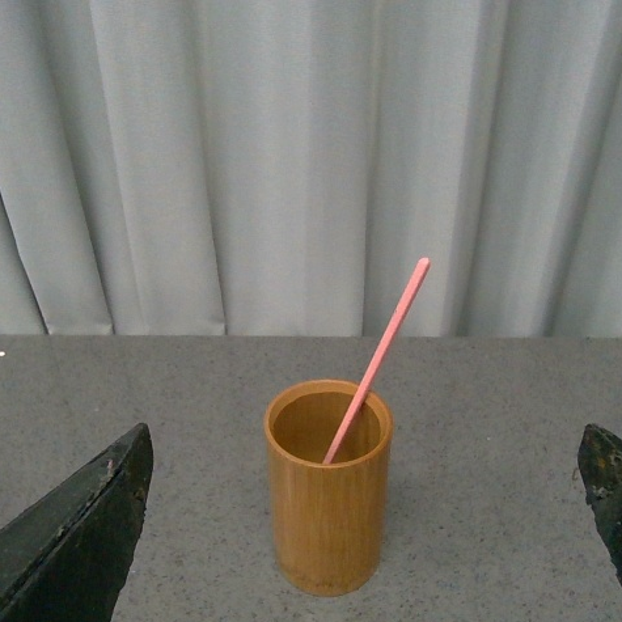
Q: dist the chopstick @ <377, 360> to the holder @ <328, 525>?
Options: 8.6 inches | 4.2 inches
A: 4.2 inches
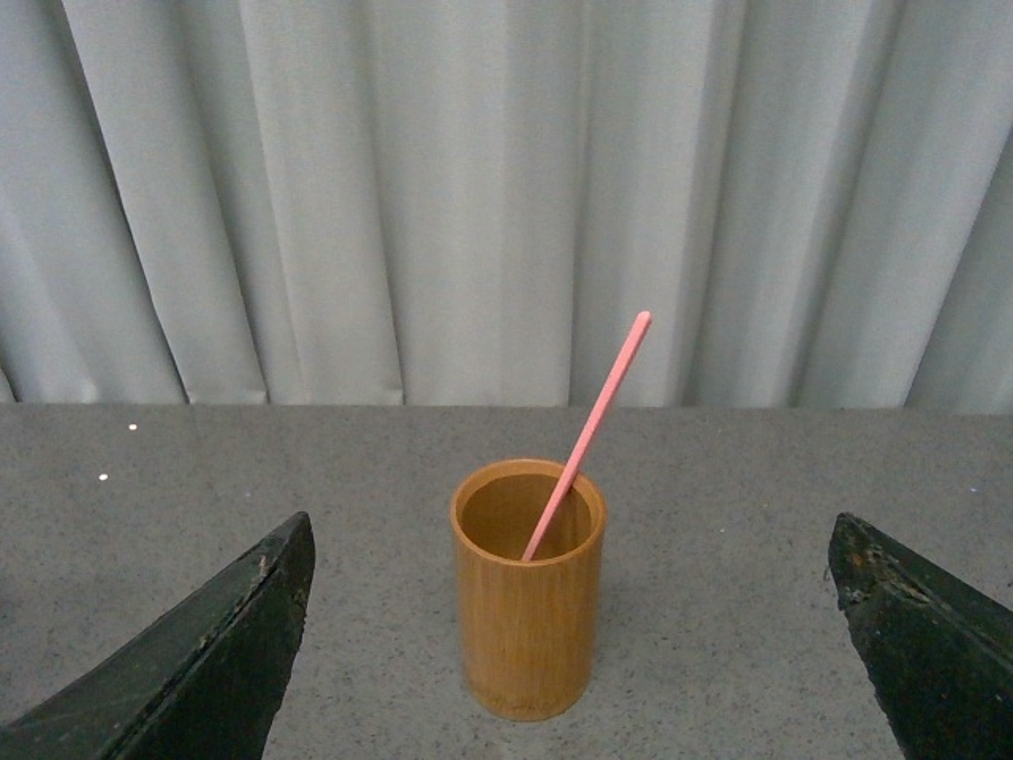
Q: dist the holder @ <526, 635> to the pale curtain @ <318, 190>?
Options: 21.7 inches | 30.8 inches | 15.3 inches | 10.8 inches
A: 15.3 inches
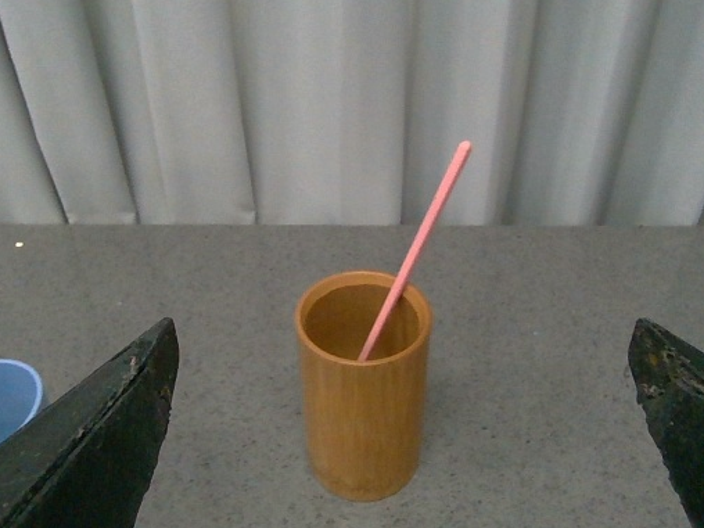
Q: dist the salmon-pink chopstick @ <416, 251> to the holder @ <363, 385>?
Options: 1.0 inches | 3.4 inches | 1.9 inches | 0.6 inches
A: 3.4 inches
